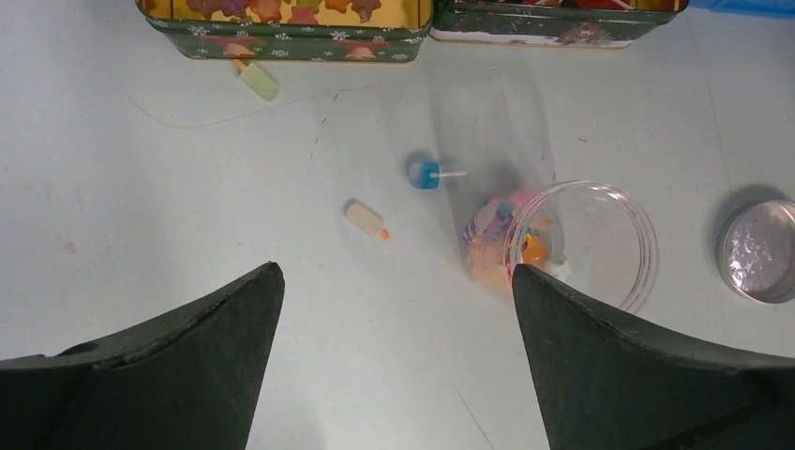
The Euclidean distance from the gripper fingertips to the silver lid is 35.6 cm.
